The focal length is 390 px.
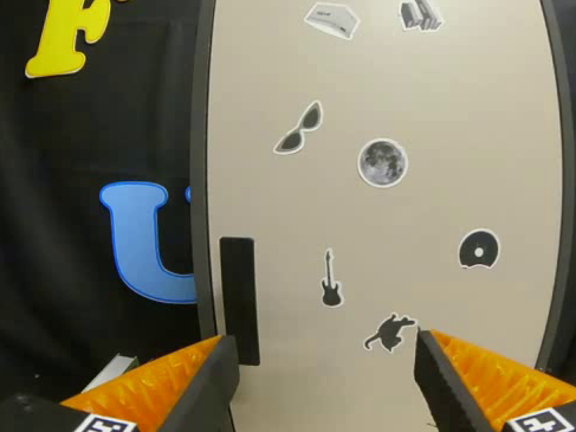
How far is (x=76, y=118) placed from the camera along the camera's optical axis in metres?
0.758

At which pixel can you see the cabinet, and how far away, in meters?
(389,88), 0.316 meters

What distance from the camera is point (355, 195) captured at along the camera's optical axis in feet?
1.086

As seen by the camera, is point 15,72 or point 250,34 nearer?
point 250,34

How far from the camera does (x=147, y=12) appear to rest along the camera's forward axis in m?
0.742

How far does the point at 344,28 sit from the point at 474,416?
34.7 cm

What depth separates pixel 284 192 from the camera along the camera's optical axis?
33.6cm

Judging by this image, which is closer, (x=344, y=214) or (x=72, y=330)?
(x=344, y=214)

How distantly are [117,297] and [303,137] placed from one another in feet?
2.306

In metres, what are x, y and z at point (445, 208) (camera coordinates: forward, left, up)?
(0.325, -0.139, 0.005)

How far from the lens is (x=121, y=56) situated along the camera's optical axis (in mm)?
750

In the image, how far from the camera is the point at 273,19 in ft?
1.043

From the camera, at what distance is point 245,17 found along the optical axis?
320mm

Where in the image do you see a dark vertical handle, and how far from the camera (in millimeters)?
[238,300], 349 millimeters

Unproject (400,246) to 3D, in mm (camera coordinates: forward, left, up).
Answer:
(333, -99, -33)

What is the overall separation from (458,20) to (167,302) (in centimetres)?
81.4

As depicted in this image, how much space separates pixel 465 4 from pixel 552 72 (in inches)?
4.72

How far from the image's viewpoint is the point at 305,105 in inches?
12.81
